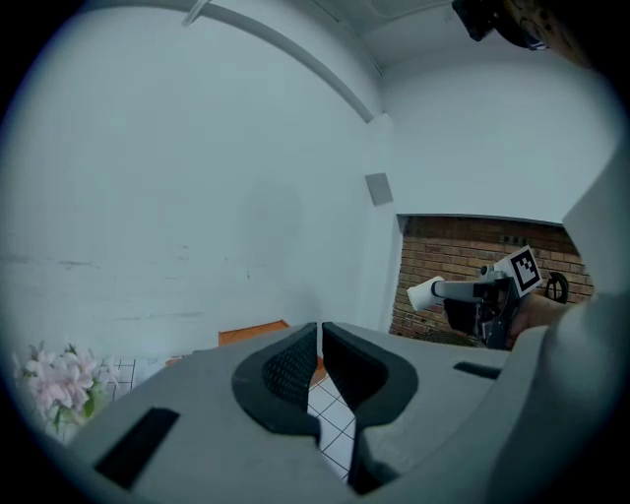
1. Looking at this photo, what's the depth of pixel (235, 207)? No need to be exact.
Approximately 0.44 m
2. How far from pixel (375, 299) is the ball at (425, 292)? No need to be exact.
Approximately 0.89 m
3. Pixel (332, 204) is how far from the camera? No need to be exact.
Approximately 0.74 m
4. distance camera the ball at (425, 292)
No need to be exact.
Approximately 0.20 m
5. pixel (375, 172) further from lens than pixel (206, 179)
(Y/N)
Y
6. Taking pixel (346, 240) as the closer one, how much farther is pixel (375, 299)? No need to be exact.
Approximately 0.16 m
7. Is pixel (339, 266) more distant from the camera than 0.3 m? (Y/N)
Y
